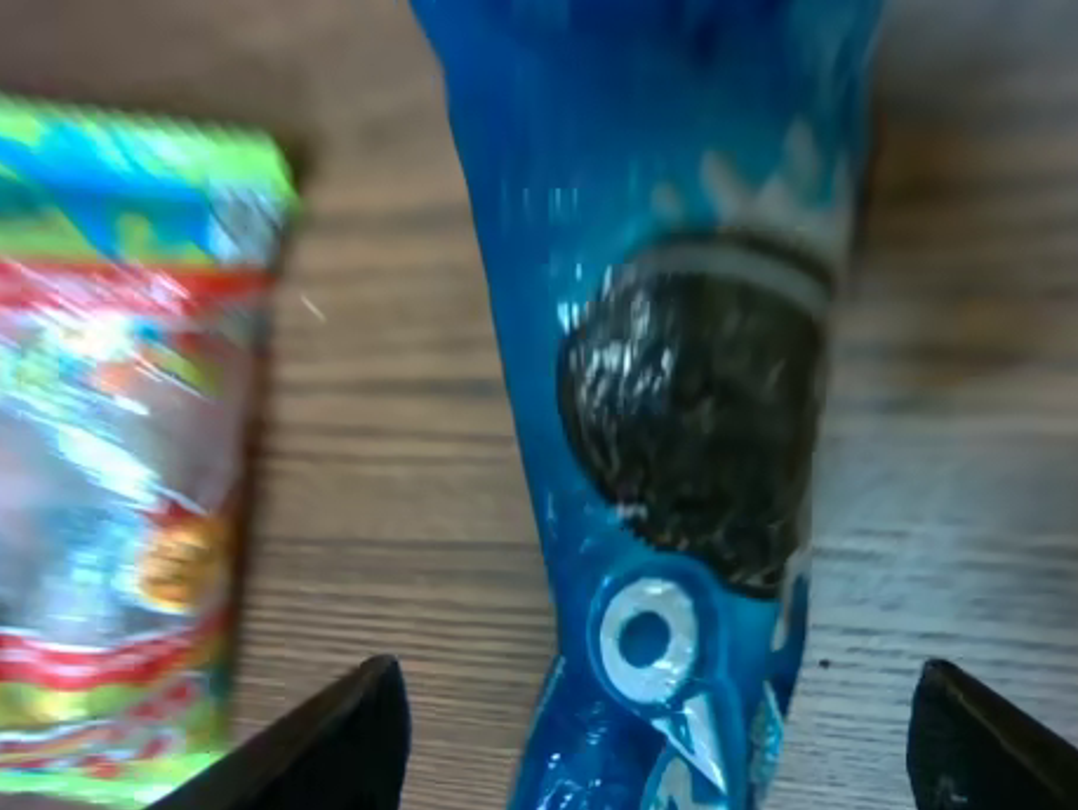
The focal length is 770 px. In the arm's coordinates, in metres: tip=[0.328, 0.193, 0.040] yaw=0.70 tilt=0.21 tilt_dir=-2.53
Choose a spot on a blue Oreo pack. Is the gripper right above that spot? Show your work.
Blue Oreo pack: pixel (683, 399)
Going straight down, the gripper lands at: (653, 699)
Error right in the image ≈ 0.001 m
Error up in the image ≈ 0.038 m
Image right, in the arm's axes = (cos(yaw), sin(yaw)) = (cos(0.70), sin(0.70)) = (0.765, 0.644)
Image up, in the arm's axes = (-sin(yaw), cos(yaw)) = (-0.644, 0.765)
Move = error right · image right + error up · image up = 0.001 · (0.765, 0.644) + 0.038 · (-0.644, 0.765) = (-0.024, 0.030) m
Target = tip + move = (0.328, 0.193) + (-0.024, 0.030) = (0.304, 0.223) m
Distance to move = √((-0.024)² + 0.030²) = 0.038 m
Lined up (within 0.02 m)? 0.038 ≥ 0.02, so no
